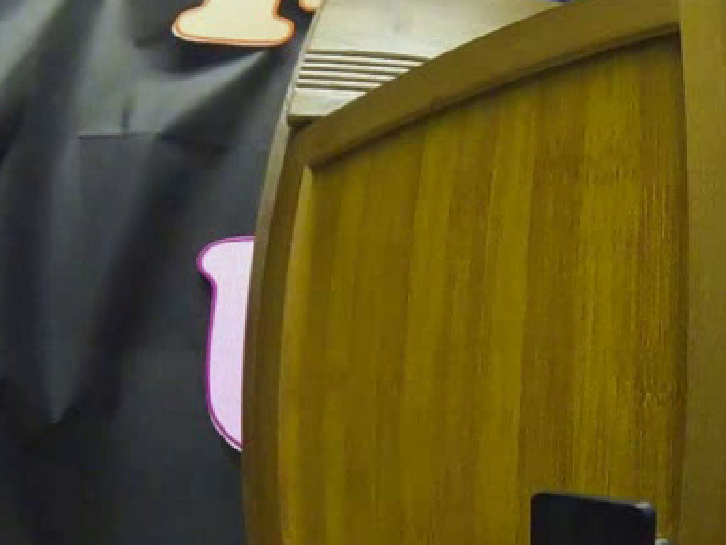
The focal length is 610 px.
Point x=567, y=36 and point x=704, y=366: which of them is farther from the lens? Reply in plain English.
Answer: point x=567, y=36
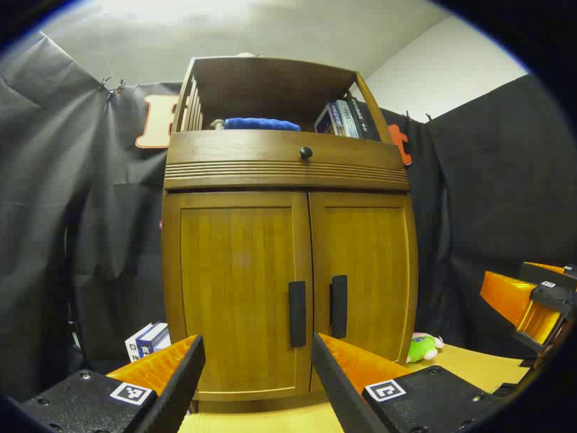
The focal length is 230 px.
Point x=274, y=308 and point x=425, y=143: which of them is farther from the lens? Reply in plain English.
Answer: point x=425, y=143
